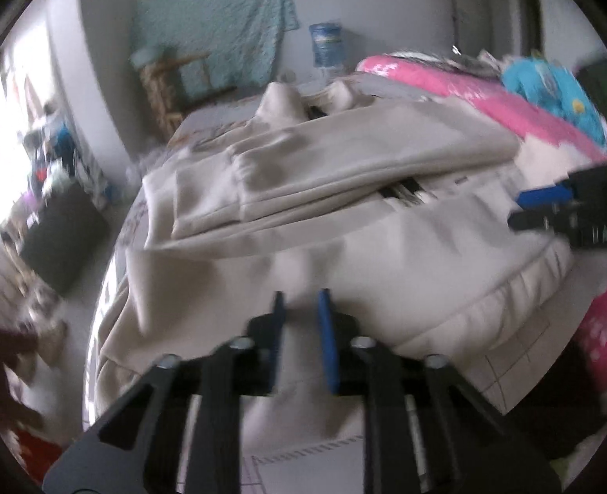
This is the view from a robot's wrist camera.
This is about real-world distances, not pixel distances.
| distance from point (x=200, y=300) to point (x=311, y=207) | 10.1cm |
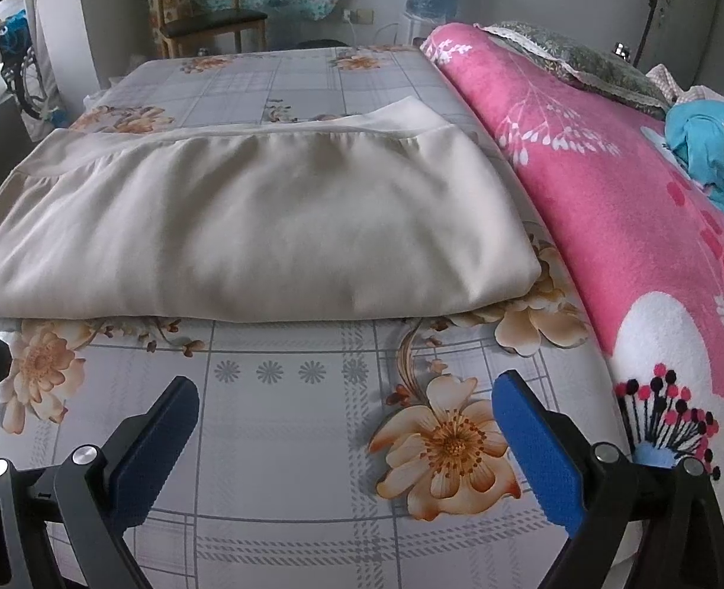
| distance from point (x=181, y=365) to point (x=278, y=535) | 11.1cm |
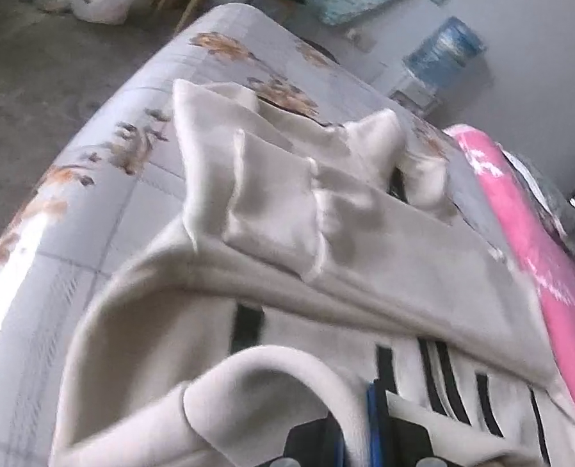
| distance from point (x=191, y=288) to point (x=266, y=204) | 8.7cm |
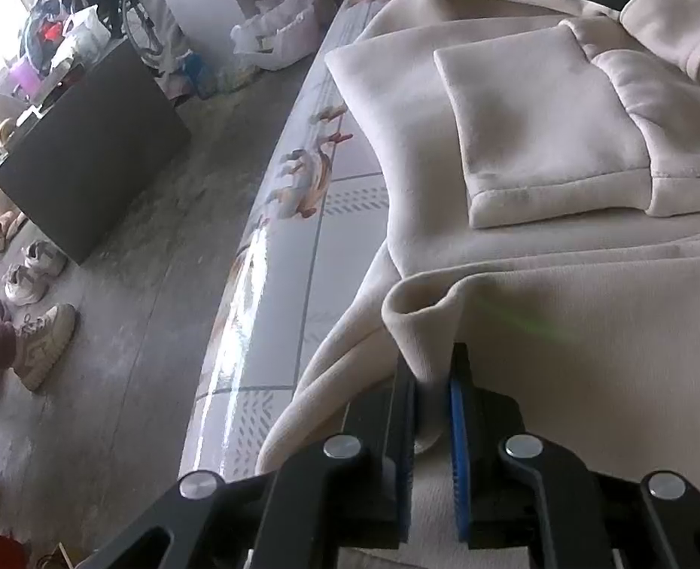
| distance from point (x=422, y=549) to point (x=166, y=50) | 186.8cm |
